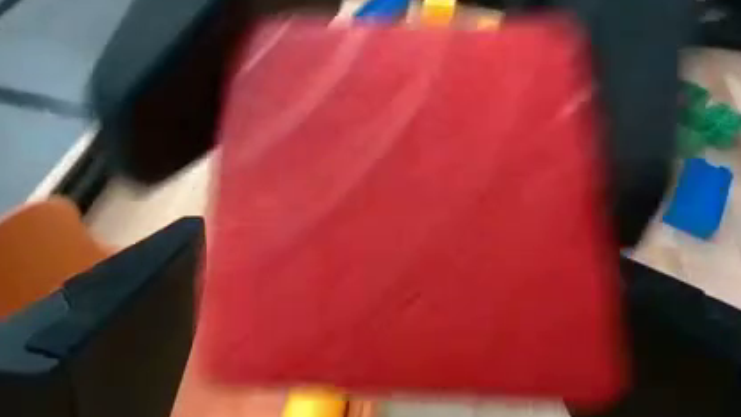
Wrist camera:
fingertips to the red block (metres):
0.07
